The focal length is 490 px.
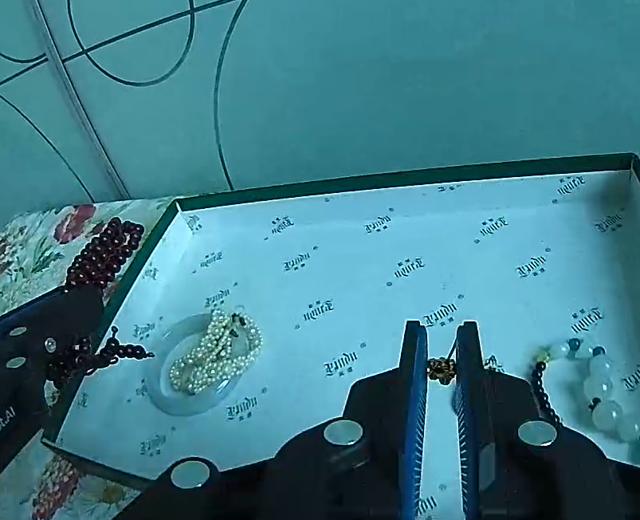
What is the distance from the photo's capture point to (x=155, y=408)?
0.275 metres

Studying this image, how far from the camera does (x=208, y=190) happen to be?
0.495 metres

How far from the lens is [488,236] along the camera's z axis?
0.286 m

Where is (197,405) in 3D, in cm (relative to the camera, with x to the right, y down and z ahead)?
(-7.1, 8.0, 26.1)

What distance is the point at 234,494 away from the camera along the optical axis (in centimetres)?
7.8

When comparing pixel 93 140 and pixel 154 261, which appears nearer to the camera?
pixel 154 261

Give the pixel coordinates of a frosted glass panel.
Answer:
(488, 20)

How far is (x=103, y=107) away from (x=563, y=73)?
1.421 ft

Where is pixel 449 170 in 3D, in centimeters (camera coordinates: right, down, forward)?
(8.0, -5.6, 29.6)

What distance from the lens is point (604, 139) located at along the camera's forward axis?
0.325 m

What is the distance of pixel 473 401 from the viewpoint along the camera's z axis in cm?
8.8

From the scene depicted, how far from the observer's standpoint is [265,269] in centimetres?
33.2

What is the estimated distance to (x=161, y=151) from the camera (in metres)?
0.477

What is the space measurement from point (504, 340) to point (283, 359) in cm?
12.0

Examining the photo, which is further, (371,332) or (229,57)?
(229,57)

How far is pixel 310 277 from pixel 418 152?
0.150m

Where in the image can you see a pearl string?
[219,348]

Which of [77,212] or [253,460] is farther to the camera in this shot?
[77,212]

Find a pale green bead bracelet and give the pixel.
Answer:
(601, 387)

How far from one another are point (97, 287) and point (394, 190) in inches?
7.59
